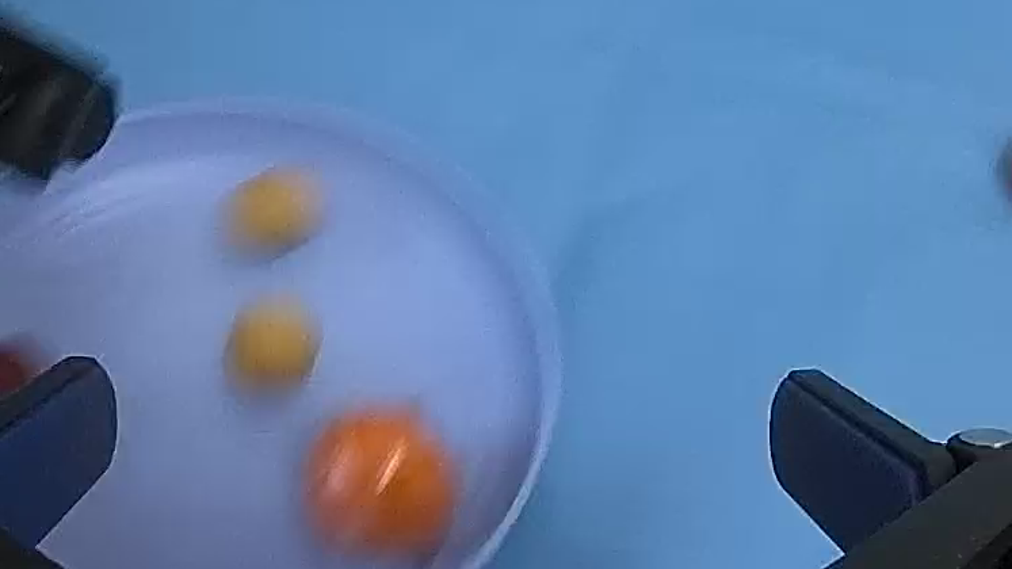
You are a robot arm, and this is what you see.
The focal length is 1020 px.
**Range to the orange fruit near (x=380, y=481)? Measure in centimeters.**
24 centimeters

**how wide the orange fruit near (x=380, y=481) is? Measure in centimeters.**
4 centimeters

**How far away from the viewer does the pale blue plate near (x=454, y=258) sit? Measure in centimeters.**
31 centimeters

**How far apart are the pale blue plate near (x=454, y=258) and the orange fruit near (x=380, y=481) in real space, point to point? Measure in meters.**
0.09 meters

